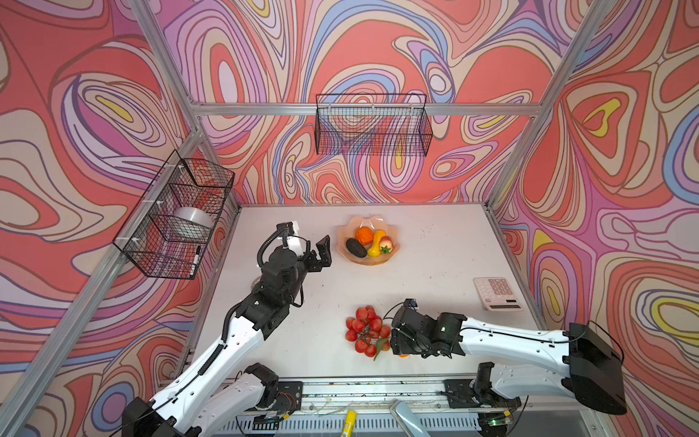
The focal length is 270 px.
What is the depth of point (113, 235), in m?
0.589
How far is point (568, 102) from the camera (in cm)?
84.0
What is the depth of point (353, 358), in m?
0.814
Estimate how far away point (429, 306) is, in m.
0.919
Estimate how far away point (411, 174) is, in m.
1.169
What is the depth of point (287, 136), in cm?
102.7
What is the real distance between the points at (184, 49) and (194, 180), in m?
0.387
